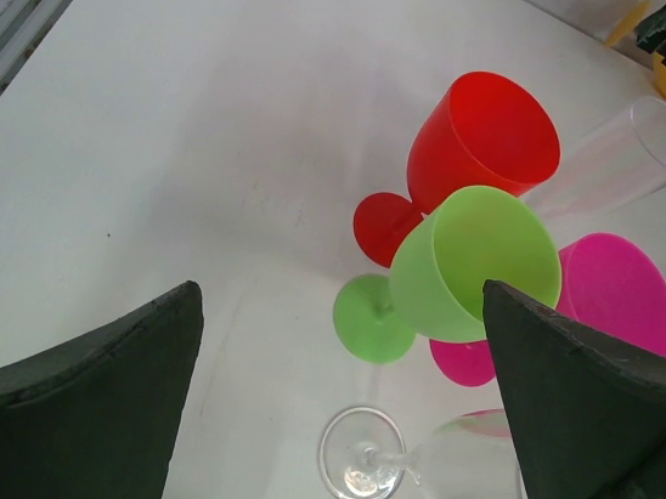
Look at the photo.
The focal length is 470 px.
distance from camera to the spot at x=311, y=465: 34.5 cm
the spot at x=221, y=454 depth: 32.9 cm
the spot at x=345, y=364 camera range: 37.8 cm
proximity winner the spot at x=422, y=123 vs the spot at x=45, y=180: the spot at x=45, y=180
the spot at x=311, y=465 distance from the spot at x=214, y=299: 14.1 cm
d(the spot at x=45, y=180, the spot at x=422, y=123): 34.7 cm
